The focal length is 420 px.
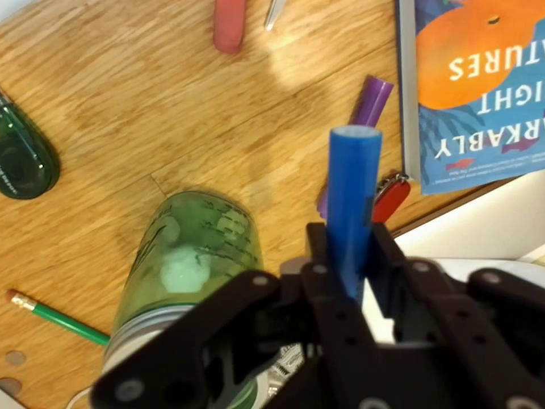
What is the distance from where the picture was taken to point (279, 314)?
0.12m

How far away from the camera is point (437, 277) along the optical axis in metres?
0.12

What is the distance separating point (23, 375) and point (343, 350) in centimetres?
44.1

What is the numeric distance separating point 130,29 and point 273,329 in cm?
25.5

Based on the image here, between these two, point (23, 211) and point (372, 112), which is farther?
point (23, 211)

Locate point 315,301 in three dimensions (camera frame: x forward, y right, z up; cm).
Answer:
(10.3, 1.1, -2.4)

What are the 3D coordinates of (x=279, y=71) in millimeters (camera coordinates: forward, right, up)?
(311, 5, 99)

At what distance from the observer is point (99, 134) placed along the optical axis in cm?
31.7

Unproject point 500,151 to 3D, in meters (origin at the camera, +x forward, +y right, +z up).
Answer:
(0.315, 0.171, 0.040)

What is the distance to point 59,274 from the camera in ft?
1.20

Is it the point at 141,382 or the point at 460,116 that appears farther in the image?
the point at 460,116

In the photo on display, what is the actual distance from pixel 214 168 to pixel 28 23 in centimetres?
16.2

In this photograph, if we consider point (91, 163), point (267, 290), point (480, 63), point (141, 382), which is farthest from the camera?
point (91, 163)

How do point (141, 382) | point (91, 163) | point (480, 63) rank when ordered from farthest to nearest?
point (91, 163) → point (480, 63) → point (141, 382)

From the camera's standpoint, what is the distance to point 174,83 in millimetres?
308

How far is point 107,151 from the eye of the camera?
0.32 metres

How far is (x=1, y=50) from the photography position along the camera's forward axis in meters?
0.29

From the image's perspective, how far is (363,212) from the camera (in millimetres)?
149

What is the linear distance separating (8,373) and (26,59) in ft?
1.00

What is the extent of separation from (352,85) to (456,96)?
74 millimetres

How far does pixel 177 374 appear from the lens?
8.6 centimetres

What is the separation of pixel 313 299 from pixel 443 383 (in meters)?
0.03
